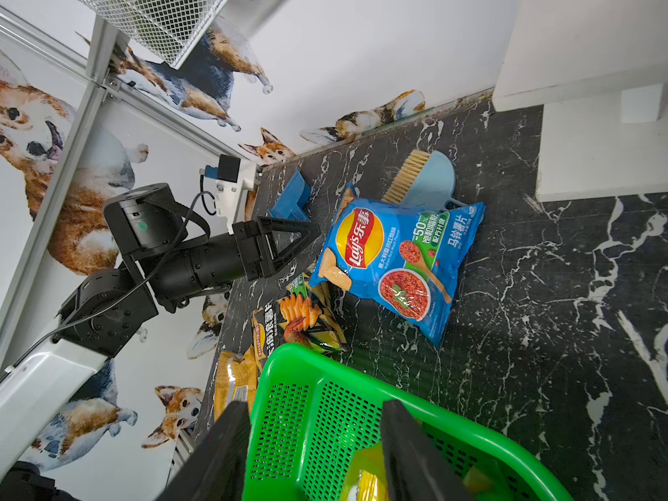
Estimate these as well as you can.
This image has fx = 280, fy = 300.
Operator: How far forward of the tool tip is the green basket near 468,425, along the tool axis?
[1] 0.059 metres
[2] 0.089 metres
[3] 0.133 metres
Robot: [2]
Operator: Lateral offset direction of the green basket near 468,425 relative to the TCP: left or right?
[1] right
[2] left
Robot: [1]
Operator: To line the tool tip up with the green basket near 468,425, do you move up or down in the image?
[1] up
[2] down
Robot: [2]
